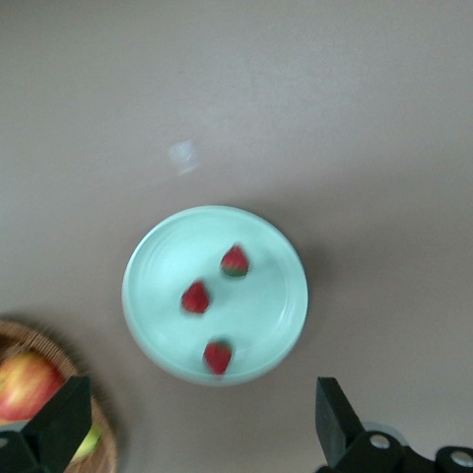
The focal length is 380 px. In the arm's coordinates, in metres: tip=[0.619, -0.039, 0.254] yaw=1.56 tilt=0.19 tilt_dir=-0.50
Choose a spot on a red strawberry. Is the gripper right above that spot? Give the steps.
Red strawberry: pixel (196, 301)
Where the gripper would land: (239, 238)
Gap right in the picture ≈ -0.045 m
Gap up in the picture ≈ -0.061 m
Picture right, in the arm's axes = (cos(yaw), sin(yaw)) = (cos(1.56), sin(1.56)) = (0.011, 1.000)
Picture up, in the arm's axes = (-sin(yaw), cos(yaw)) = (-1.000, 0.011)
Move = gap right * picture right + gap up * picture up = -0.045 * (0.011, 1.000) + (-0.061) * (-1.000, 0.011) = (0.061, -0.046) m
New position = tip + move = (0.619, -0.039) + (0.061, -0.046) = (0.680, -0.085) m
Length of the move = sqrt(0.061^2 + (-0.046)^2) = 0.076 m
Lined up (within 0.02 m)? 0.076 >= 0.02, so no
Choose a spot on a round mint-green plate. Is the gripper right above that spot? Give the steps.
Round mint-green plate: pixel (257, 309)
Where the gripper would land: (239, 238)
Gap right in the picture ≈ 0.019 m
Gap up in the picture ≈ -0.082 m
Picture right, in the arm's axes = (cos(yaw), sin(yaw)) = (cos(1.56), sin(1.56)) = (0.011, 1.000)
Picture up, in the arm's axes = (-sin(yaw), cos(yaw)) = (-1.000, 0.011)
Move = gap right * picture right + gap up * picture up = 0.019 * (0.011, 1.000) + (-0.082) * (-1.000, 0.011) = (0.082, 0.018) m
New position = tip + move = (0.619, -0.039) + (0.082, 0.018) = (0.701, -0.021) m
Length of the move = sqrt(0.082^2 + 0.018^2) = 0.084 m
Lined up (within 0.02 m)? 0.084 >= 0.02, so no
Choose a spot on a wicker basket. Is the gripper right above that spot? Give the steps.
Wicker basket: pixel (10, 337)
Where the gripper would land: (239, 238)
Gap right in the picture ≈ -0.267 m
Gap up in the picture ≈ -0.112 m
Picture right, in the arm's axes = (cos(yaw), sin(yaw)) = (cos(1.56), sin(1.56)) = (0.011, 1.000)
Picture up, in the arm's axes = (-sin(yaw), cos(yaw)) = (-1.000, 0.011)
Move = gap right * picture right + gap up * picture up = -0.267 * (0.011, 1.000) + (-0.112) * (-1.000, 0.011) = (0.109, -0.268) m
New position = tip + move = (0.619, -0.039) + (0.109, -0.268) = (0.728, -0.307) m
Length of the move = sqrt(0.109^2 + (-0.268)^2) = 0.289 m
Lined up (within 0.02 m)? 0.289 >= 0.02, so no
